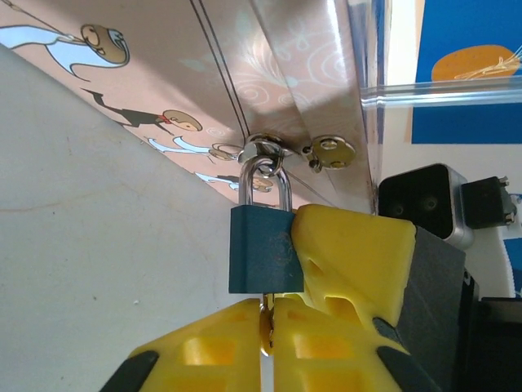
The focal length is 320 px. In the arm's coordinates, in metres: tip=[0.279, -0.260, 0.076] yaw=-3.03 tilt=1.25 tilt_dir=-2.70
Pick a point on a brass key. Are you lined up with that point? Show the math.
Brass key: at (266, 327)
Going straight down, the gripper lands at: (266, 315)
Error right in the picture ≈ -0.007 m
Error up in the picture ≈ 0.001 m
Picture right, in the arm's axes = (cos(yaw), sin(yaw)) = (cos(-3.03), sin(-3.03)) = (-0.994, -0.111)
Picture up, in the arm's axes = (-sin(yaw), cos(yaw)) = (0.111, -0.994)
Move = error right × picture right + error up × picture up = -0.007 × (-0.994, -0.111) + 0.001 × (0.111, -0.994) = (0.007, 0.000) m
Target = tip + move = (0.279, -0.260) + (0.007, 0.000) = (0.286, -0.260) m
Length of the move = √(0.007² + 0.000²) = 0.007 m
Lined up (within 0.02 m)? 0.007 < 0.02, so yes
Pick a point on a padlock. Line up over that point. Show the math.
Padlock: at (258, 249)
Going straight down, the gripper lands at: (266, 315)
Error right in the picture ≈ -0.002 m
Error up in the picture ≈ 0.020 m
Picture right, in the arm's axes = (cos(yaw), sin(yaw)) = (cos(-3.03), sin(-3.03)) = (-0.994, -0.111)
Picture up, in the arm's axes = (-sin(yaw), cos(yaw)) = (0.111, -0.994)
Move = error right × picture right + error up × picture up = -0.002 × (-0.994, -0.111) + 0.020 × (0.111, -0.994) = (0.004, -0.020) m
Target = tip + move = (0.279, -0.260) + (0.004, -0.020) = (0.283, -0.280) m
Length of the move = √(0.004² + (-0.020)²) = 0.02040 m
Lined up already (within 0.02 m)? 0.02040 ≥ 0.02, so no
